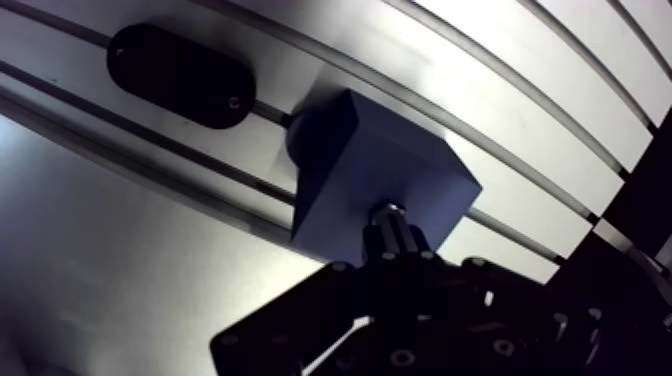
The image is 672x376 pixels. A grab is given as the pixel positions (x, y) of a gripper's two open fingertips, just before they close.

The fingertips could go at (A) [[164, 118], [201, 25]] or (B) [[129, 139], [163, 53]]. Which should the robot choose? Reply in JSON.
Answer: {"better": "A", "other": "finger_hits_object"}

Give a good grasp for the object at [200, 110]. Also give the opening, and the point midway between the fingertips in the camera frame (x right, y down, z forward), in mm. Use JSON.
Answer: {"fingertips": [[162, 117], [201, 25]], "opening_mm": 66, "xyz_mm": [-89, -75, 222]}

